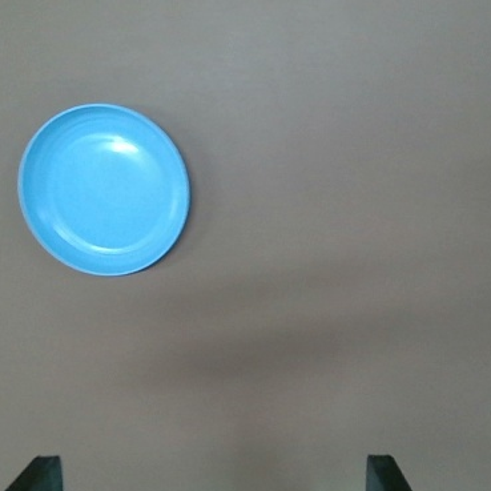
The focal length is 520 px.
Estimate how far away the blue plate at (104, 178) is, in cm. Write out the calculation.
True span ≈ 19.7 cm
Endpoints: (104, 104), (104, 274)
Apparent span = 274 − 104 = 170 px
Depth = focal length × true span ÷ apparent span = 520 × 19.7 ÷ 170 = 60.3 cm
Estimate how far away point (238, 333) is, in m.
0.659
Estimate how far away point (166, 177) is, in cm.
60.5
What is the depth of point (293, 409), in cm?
68.3
